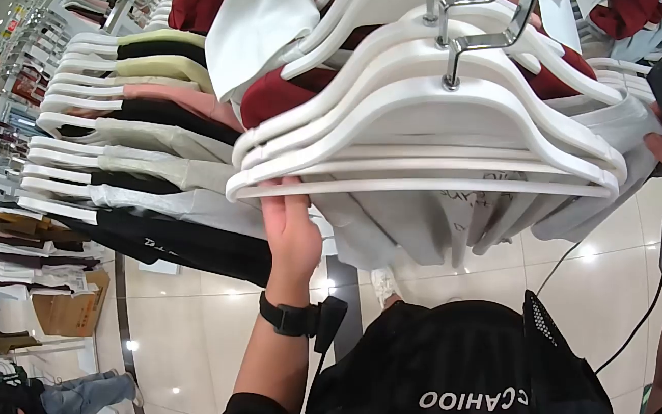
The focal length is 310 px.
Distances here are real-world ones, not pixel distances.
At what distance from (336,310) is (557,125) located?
0.307 metres

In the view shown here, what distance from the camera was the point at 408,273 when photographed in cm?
133.2

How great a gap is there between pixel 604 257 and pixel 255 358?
1.529m

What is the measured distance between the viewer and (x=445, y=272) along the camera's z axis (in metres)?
1.350

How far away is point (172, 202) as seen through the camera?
32.1cm

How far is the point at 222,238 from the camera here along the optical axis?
385 mm

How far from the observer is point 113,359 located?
1621mm

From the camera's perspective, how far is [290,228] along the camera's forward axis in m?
0.319

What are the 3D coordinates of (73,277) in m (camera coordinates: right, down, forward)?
(-1.114, 0.257, 0.978)

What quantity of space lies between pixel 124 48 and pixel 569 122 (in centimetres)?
54.3

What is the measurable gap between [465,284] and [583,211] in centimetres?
107.7

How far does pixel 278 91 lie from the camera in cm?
27.2

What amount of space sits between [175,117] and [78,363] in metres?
2.532

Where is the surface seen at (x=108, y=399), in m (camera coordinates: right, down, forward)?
(-1.448, 1.156, 1.326)

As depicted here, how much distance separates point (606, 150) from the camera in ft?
0.566

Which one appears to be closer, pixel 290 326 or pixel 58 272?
pixel 290 326

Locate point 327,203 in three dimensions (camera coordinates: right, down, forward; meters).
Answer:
(-0.004, -0.004, 0.372)

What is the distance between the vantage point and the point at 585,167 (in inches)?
6.77

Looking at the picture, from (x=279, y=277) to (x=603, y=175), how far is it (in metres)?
0.338
